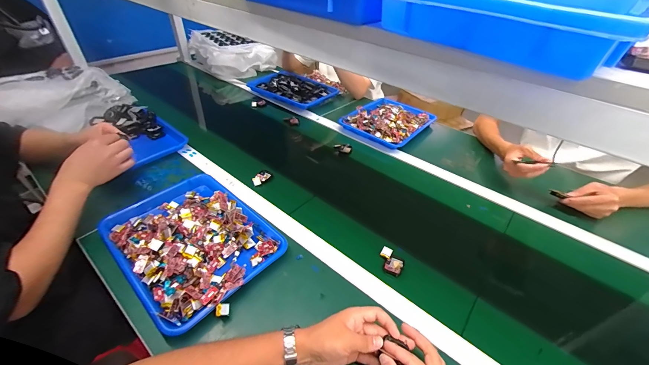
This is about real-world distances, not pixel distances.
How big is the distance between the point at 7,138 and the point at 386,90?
2.490 m

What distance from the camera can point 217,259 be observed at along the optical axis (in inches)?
20.67

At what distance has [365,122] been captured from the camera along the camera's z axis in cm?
94.2

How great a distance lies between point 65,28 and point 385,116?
1304 millimetres

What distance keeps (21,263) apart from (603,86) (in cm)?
79.4

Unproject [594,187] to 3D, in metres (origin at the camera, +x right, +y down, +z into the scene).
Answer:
(0.653, 0.011, 0.672)

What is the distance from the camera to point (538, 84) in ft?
0.775

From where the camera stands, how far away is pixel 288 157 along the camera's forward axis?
2070 millimetres

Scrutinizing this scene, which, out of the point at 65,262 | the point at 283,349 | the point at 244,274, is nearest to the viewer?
the point at 283,349

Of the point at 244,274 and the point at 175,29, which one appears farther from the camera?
the point at 175,29

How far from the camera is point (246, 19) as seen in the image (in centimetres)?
43.2

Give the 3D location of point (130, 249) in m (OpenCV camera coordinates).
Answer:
(-0.356, 0.124, 0.511)

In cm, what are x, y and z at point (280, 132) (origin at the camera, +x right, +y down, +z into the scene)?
(-32.4, -36.8, 204.8)

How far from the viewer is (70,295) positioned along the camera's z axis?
0.593m

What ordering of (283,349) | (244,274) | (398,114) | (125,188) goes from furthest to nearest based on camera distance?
(398,114) → (125,188) → (244,274) → (283,349)

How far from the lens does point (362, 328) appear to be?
410 mm

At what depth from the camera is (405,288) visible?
53.6 centimetres

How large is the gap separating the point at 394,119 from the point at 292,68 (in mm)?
600

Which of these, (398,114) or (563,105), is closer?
(563,105)

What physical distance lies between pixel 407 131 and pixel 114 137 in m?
0.782

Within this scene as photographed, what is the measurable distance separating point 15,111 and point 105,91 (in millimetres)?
223

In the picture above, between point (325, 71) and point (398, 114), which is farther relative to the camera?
point (325, 71)

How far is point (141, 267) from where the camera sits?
0.488 meters
